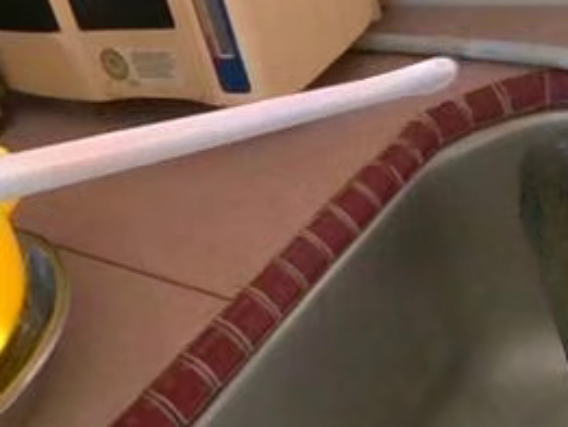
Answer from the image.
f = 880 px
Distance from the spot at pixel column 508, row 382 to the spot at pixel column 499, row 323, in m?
~0.030 meters
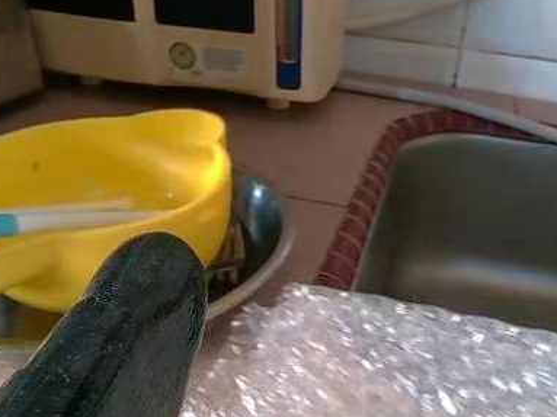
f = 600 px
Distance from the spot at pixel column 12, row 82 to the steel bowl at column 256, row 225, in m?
~0.250 meters
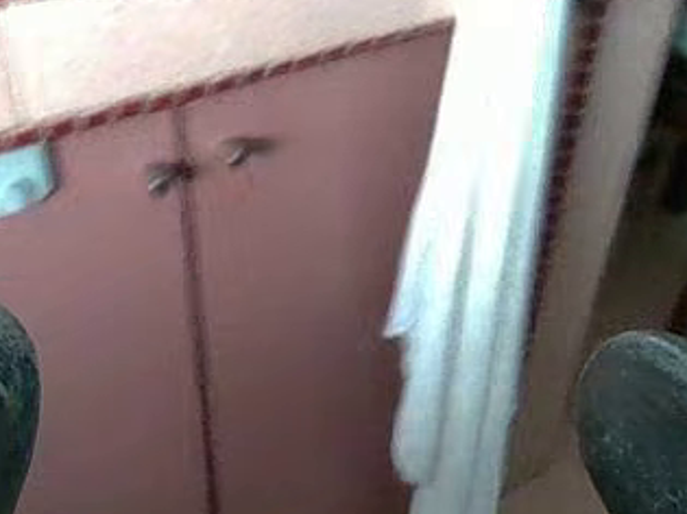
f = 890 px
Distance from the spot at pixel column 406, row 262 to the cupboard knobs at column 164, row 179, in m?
~0.210 meters
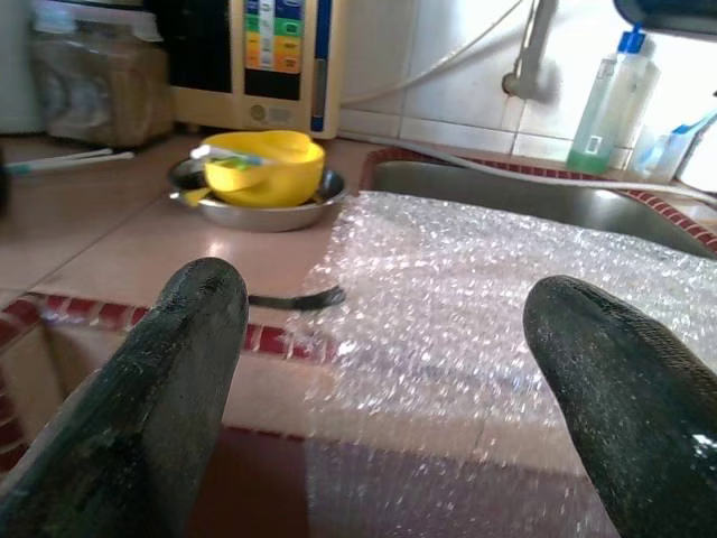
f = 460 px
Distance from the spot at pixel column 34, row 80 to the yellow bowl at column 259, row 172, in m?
~0.321 meters
